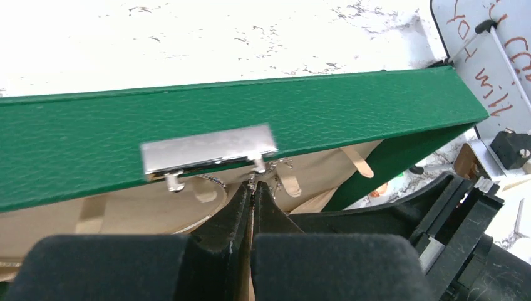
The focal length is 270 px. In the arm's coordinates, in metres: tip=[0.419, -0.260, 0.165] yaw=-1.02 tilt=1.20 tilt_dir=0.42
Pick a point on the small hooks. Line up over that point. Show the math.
Small hooks: pixel (259, 164)
Spot straight below the gripper: (255, 188)
Gap right in the image: about -0.022 m
Gap up in the image: about -0.009 m, after correcting for the viewing angle (in raw pixels, the point is above the landing spot)
Image right, in the arm's axes = (cos(yaw), sin(yaw)) = (cos(-1.02), sin(-1.02)) = (0.523, -0.852)
Image up, in the arm's axes = (-sin(yaw), cos(yaw)) = (0.852, 0.523)
Move = gap right * image right + gap up * image up = -0.022 * (0.523, -0.852) + (-0.009) * (0.852, 0.523) = (-0.019, 0.014) m
Goal = tip + move = (0.419, -0.260) + (-0.019, 0.014) = (0.400, -0.246) m
Distance to move = sqrt((-0.019)^2 + 0.014^2) = 0.024 m
Lined up before the move (within 0.02 m)? 0.024 >= 0.02, so no
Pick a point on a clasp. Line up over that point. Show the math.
Clasp: pixel (210, 149)
Spot straight below the gripper: (255, 188)
Gap right in the image: about -0.034 m
Gap up in the image: about -0.006 m, after correcting for the viewing angle (in raw pixels, the point is above the landing spot)
Image right, in the arm's axes = (cos(yaw), sin(yaw)) = (cos(-1.02), sin(-1.02)) = (0.523, -0.852)
Image up, in the arm's axes = (-sin(yaw), cos(yaw)) = (0.852, 0.523)
Move = gap right * image right + gap up * image up = -0.034 * (0.523, -0.852) + (-0.006) * (0.852, 0.523) = (-0.023, 0.026) m
Goal = tip + move = (0.419, -0.260) + (-0.023, 0.026) = (0.396, -0.234) m
Distance to move = sqrt((-0.023)^2 + 0.026^2) = 0.035 m
Lined up before the move (within 0.02 m)? 0.035 >= 0.02, so no
